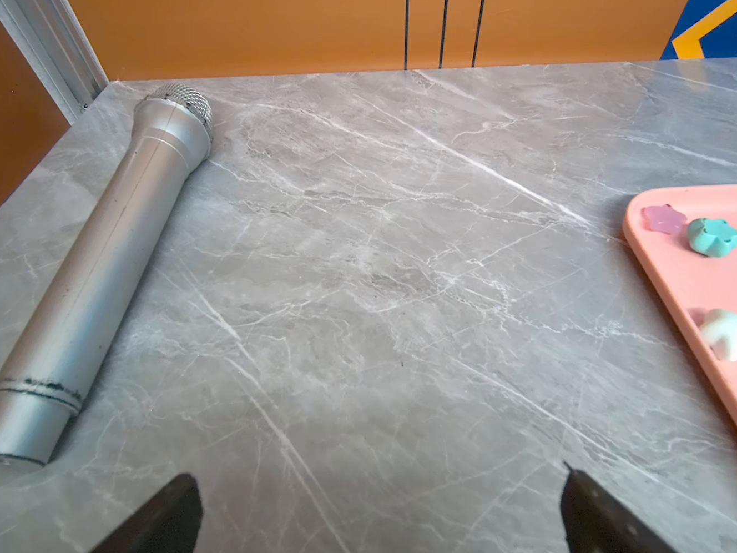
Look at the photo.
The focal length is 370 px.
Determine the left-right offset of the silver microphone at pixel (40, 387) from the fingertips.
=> Left: 13.5 cm
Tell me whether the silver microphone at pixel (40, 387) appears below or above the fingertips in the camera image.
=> Above
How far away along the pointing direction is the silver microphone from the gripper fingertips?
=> ~5.1 cm
